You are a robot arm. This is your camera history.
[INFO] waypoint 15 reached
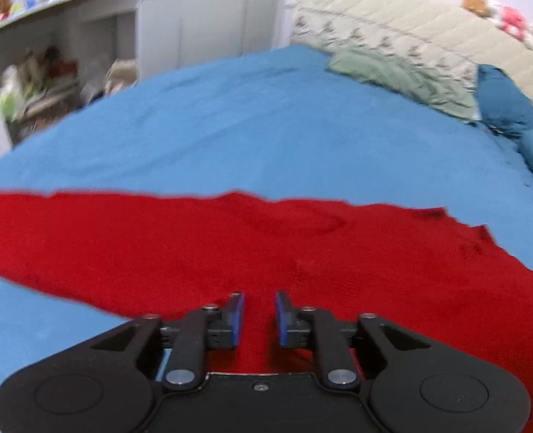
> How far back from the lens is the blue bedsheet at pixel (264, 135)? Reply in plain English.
0.406 metres, roughly.
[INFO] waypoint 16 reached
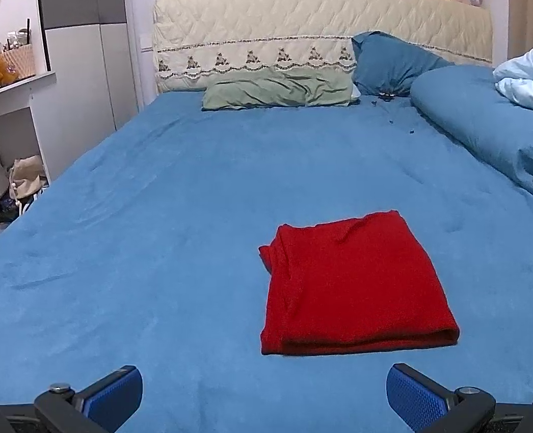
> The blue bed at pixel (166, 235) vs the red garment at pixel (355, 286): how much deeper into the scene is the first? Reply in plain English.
I'd say 0.156 metres.
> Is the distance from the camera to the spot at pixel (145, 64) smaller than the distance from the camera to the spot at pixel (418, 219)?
no
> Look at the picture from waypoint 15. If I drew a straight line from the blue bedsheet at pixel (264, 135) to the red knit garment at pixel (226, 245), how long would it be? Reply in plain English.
Estimated: 0.235 metres.
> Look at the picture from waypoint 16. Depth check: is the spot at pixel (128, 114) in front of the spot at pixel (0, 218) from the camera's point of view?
no
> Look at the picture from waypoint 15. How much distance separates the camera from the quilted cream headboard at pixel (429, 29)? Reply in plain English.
0.935 metres.
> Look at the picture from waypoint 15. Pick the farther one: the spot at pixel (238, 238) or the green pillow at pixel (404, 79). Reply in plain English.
That would be the green pillow at pixel (404, 79).
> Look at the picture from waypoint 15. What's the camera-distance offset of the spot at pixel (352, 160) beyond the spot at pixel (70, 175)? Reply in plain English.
About 0.110 metres further away.
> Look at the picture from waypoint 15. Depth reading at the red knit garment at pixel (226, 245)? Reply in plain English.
About 0.225 metres from the camera.
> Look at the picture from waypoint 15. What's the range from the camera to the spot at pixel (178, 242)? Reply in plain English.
Roughly 0.220 metres.
